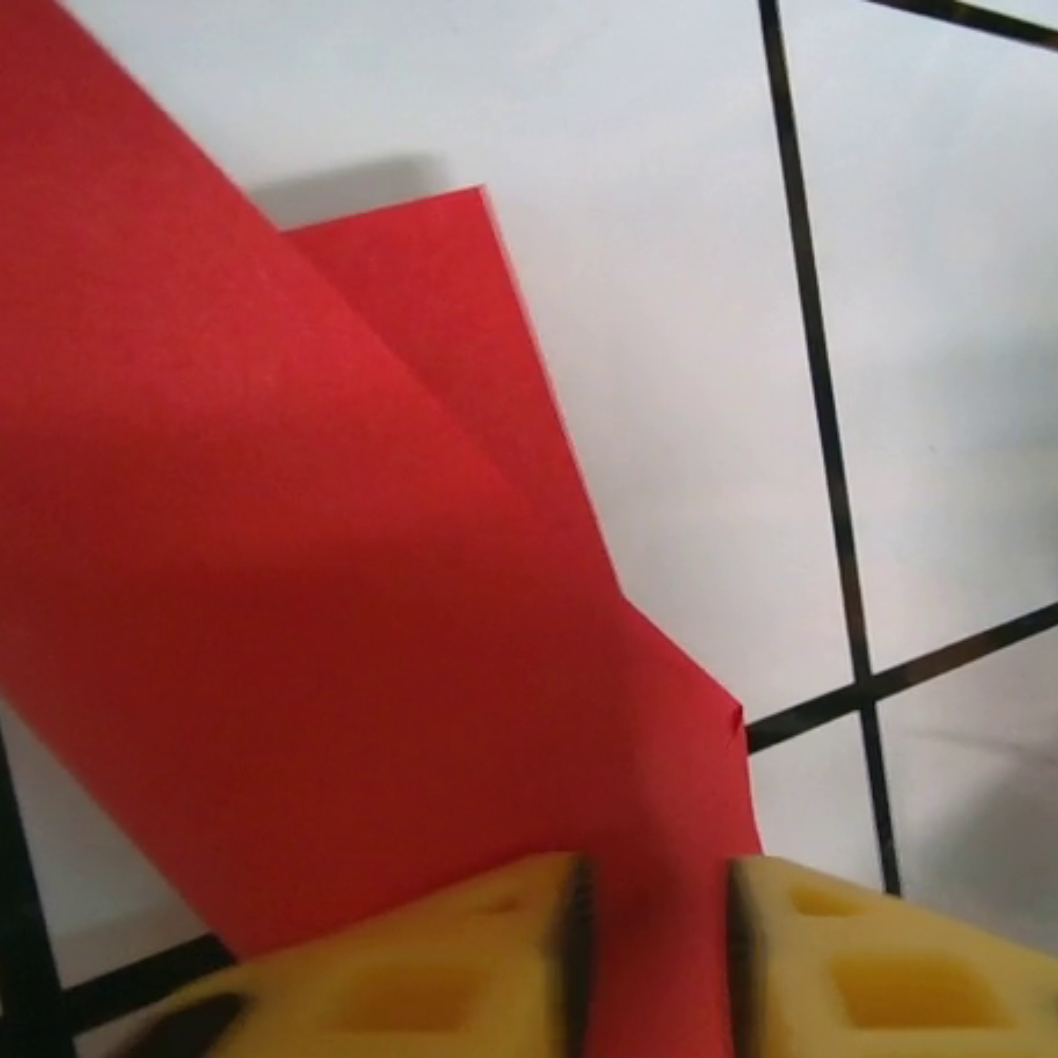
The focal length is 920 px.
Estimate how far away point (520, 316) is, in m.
0.09
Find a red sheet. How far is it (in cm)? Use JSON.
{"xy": [281, 569], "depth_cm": 7.6}
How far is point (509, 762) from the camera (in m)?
0.09
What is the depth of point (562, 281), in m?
0.10
